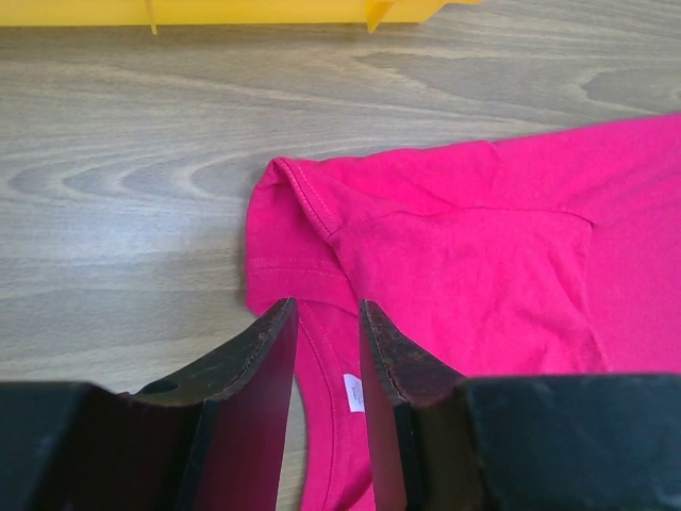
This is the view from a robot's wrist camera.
Please find the distance between the white neck label and the gripper's fingertips. Report lengths in cm.
Answer: 13.4 cm.
Operator question: is the flat t-shirt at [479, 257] on the right of the gripper? Yes or no?
Answer: Yes.
What forward distance along the gripper's axis separates the fingertips from the flat t-shirt, in cm?
Answer: 10.0 cm.
